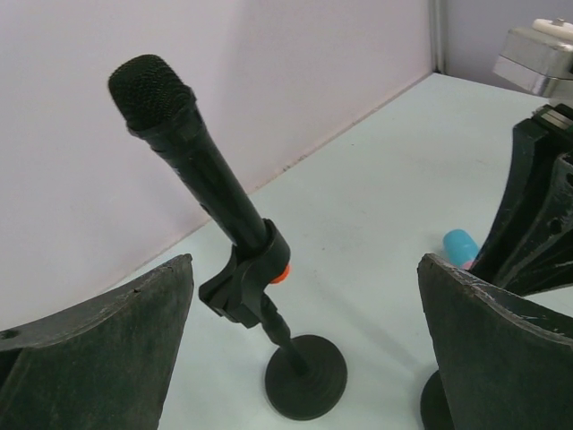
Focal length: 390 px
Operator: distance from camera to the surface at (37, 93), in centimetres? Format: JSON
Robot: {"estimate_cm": 58.1}
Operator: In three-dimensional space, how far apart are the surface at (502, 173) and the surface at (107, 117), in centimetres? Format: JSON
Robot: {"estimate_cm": 68.1}
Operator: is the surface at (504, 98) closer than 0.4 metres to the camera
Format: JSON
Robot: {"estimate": false}
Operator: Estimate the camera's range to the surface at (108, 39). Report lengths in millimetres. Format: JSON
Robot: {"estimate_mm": 600}
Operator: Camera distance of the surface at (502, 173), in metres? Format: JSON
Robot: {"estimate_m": 0.660}
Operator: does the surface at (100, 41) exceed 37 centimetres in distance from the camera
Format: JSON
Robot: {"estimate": true}
